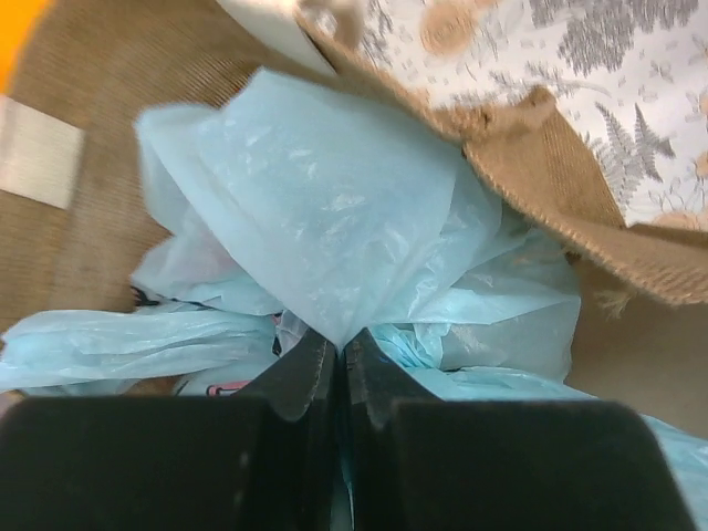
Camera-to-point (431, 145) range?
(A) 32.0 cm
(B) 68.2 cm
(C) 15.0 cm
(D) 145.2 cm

C

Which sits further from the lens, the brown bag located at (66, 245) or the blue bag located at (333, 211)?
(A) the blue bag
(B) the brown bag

B

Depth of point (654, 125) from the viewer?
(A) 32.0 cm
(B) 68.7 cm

A

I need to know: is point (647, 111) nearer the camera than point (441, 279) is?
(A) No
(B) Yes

A

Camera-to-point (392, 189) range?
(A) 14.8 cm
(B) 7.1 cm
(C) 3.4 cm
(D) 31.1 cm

A

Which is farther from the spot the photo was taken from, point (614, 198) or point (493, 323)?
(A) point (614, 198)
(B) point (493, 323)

A

